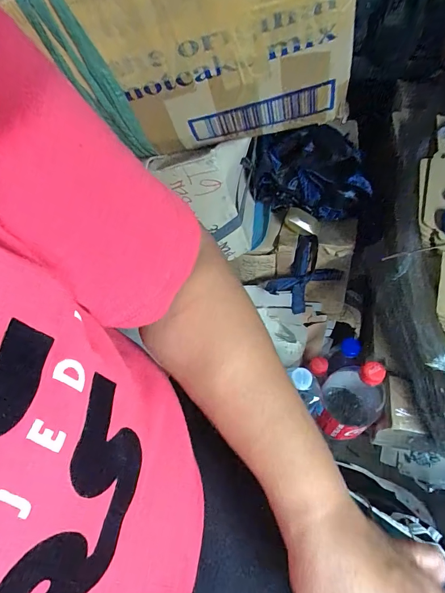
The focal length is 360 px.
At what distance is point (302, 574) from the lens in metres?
0.200

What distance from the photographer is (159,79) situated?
14.48 inches

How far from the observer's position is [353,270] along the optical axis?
637mm

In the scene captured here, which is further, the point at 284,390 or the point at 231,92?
the point at 231,92

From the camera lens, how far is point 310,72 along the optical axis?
373 mm

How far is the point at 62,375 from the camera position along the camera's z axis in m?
0.139

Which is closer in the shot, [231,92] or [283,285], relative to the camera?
[231,92]

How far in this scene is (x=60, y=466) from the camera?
130 millimetres

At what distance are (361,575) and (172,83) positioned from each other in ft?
1.392

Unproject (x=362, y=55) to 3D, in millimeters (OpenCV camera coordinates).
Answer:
(263, -450, 715)

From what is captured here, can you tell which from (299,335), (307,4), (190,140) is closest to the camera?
(307,4)

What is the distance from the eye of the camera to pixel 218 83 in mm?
379

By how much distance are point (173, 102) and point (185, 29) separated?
0.074 metres

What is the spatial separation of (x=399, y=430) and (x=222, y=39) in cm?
54.9

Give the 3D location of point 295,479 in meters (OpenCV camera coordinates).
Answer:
(0.044, 0.111, 0.211)

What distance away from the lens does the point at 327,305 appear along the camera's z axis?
0.612 m

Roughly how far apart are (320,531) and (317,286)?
1.363 ft

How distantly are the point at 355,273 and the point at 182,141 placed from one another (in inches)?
14.57

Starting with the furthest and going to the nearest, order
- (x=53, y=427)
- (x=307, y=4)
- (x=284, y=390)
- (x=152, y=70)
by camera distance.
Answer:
1. (x=152, y=70)
2. (x=307, y=4)
3. (x=284, y=390)
4. (x=53, y=427)

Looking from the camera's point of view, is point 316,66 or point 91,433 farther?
point 316,66

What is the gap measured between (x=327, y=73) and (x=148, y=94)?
0.180 m

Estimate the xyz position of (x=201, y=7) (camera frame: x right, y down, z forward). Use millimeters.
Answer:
(-17, -232, 308)

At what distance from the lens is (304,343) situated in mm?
634
